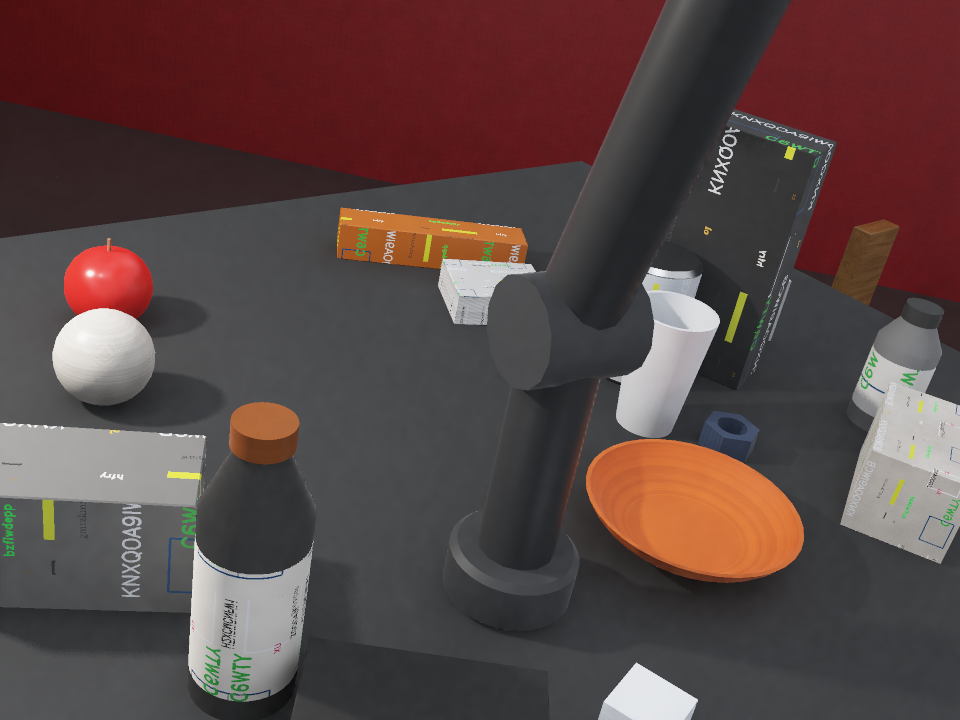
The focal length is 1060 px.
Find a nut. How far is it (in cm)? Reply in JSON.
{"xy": [729, 435], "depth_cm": 80.9}
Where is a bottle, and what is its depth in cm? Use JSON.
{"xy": [251, 570], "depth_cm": 47.7}
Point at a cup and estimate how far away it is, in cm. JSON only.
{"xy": [666, 364], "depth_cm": 78.6}
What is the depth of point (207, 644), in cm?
50.5
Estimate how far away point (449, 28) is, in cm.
349.3
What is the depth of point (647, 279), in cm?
83.9
